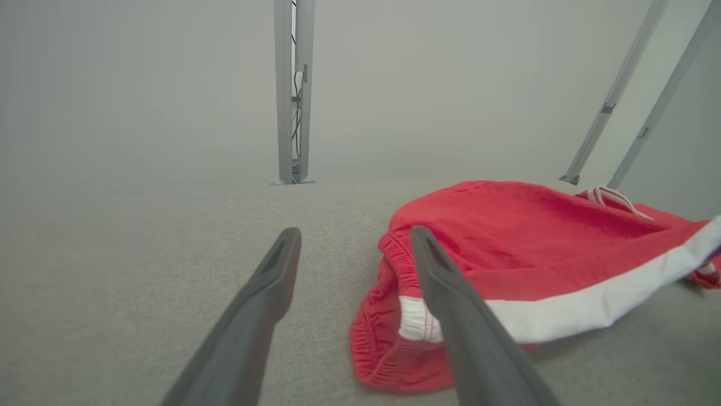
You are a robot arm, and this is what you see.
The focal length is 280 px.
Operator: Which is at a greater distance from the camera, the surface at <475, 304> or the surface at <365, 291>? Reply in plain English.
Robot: The surface at <365, 291> is farther.
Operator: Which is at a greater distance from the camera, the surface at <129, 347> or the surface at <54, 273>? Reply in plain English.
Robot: The surface at <54, 273> is farther.
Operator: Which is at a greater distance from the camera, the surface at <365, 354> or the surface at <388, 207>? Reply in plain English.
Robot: The surface at <388, 207> is farther.
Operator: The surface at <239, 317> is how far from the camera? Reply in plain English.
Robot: Close to 64mm.
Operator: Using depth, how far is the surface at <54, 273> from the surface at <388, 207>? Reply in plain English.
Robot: approx 318mm
